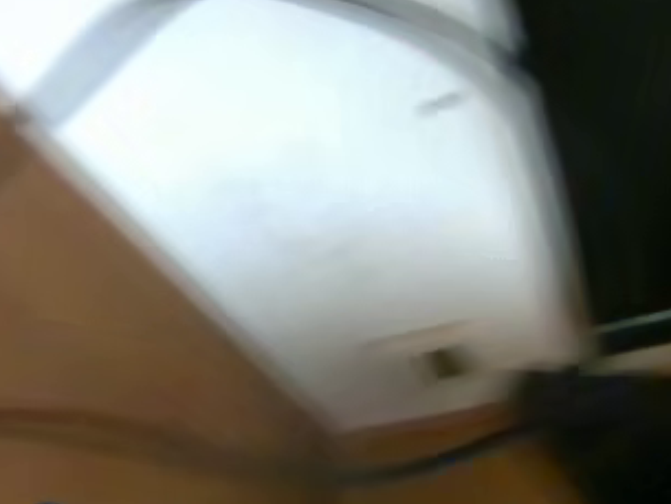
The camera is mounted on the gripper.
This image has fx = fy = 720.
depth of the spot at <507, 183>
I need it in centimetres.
About 68.8 centimetres from the camera.
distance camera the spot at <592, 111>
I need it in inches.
It's roughly 27.9 inches from the lens.
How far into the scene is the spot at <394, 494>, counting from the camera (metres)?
The depth is 1.047 metres.
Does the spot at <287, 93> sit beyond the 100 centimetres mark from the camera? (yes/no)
No
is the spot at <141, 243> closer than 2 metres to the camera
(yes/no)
Yes
